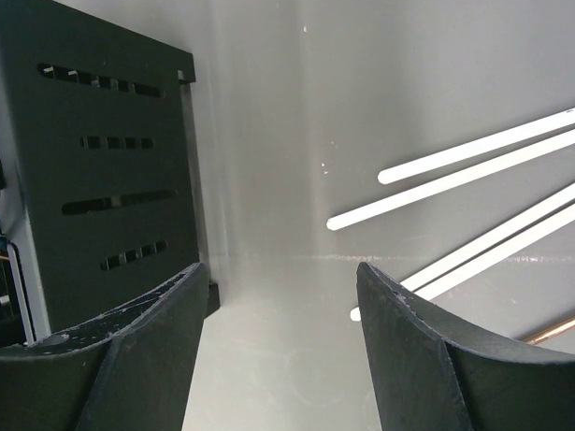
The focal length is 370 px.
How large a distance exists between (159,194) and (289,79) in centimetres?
11.0

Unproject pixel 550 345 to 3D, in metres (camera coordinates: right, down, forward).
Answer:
(0.147, 0.073, 0.200)

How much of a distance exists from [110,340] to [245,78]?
210mm

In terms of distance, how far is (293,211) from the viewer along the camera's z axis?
0.248 m

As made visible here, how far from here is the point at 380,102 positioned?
0.215m

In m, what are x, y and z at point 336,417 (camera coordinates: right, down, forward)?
(0.035, 0.147, 0.262)

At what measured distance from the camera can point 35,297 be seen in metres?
0.160

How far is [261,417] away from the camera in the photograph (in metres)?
0.289

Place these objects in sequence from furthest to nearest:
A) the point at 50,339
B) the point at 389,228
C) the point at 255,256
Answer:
1. the point at 255,256
2. the point at 389,228
3. the point at 50,339

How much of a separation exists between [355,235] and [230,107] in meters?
0.122

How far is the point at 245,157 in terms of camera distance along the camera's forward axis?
256 millimetres

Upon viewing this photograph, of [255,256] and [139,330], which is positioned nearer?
[139,330]

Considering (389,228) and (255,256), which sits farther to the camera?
(255,256)

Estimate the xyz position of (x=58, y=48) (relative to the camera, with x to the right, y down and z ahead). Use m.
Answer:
(-0.106, -0.077, 0.169)

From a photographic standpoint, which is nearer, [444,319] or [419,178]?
[444,319]

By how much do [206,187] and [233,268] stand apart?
0.064m

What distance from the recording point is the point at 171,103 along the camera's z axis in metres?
0.240

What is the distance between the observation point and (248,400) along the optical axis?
29.1 cm

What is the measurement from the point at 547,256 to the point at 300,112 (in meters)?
0.164

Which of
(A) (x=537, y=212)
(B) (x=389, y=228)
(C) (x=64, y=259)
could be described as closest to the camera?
(C) (x=64, y=259)

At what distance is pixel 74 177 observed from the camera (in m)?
0.174

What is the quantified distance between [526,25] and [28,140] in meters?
0.240

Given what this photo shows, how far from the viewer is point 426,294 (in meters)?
0.220
